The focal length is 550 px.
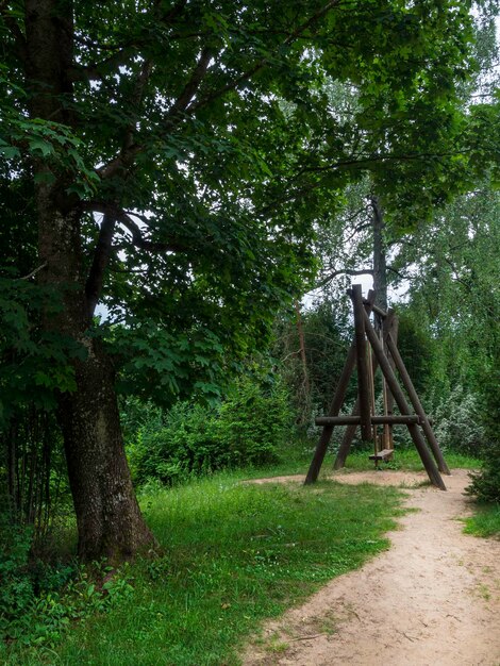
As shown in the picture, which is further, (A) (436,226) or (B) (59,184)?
(A) (436,226)

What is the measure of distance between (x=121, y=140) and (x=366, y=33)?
2903 mm

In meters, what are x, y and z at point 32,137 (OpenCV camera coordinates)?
(-1.37, -1.23, 3.49)

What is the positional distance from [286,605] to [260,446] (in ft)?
33.4

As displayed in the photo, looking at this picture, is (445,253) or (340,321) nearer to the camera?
(445,253)

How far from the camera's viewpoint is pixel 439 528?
6.87m

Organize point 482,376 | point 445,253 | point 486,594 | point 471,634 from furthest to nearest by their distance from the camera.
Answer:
point 445,253 > point 482,376 > point 486,594 > point 471,634

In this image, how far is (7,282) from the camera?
4203 mm

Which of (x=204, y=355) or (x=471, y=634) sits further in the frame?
(x=204, y=355)

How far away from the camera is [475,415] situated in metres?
14.5

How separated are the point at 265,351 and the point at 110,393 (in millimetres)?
2259

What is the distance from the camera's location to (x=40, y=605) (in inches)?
172

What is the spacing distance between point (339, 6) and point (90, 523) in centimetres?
600

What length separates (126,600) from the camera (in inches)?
178

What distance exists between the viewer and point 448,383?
50.4ft

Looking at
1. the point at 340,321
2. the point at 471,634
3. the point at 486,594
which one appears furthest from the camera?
the point at 340,321

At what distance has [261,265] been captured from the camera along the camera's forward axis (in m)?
5.86

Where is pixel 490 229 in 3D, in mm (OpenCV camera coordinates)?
(6137, -2642, 14125)

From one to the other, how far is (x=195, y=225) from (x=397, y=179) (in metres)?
2.83

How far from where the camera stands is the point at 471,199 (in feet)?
47.8

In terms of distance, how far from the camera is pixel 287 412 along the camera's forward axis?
49.8ft

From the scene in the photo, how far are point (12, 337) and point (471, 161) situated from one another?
5393 mm

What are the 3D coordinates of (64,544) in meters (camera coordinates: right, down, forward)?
(-1.96, 2.23, 5.84)
